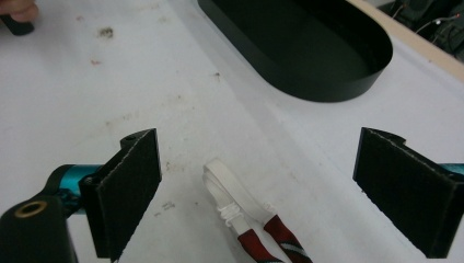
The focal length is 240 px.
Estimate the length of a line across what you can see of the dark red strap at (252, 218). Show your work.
Physical span ≈ 2.9 cm
Edges: (235, 233), (266, 207)
Apparent span = √((266 − 235)² + (233 − 207)²) = 40 px
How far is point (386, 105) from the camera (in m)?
0.246
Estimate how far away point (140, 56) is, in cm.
27.2
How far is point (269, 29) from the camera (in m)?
0.312
